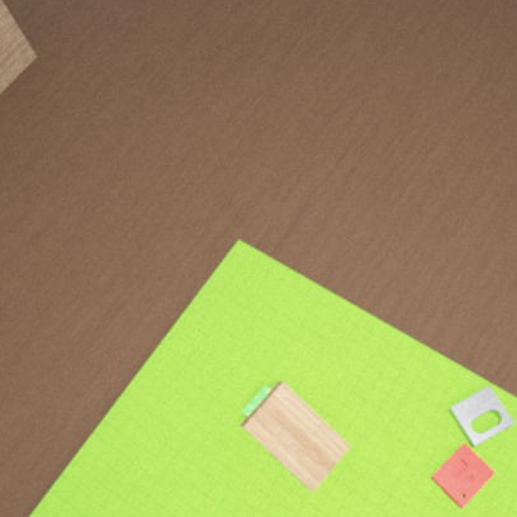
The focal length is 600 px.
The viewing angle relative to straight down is 27 degrees.
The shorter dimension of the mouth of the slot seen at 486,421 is 2.8 cm.
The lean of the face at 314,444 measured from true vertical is 65 degrees.
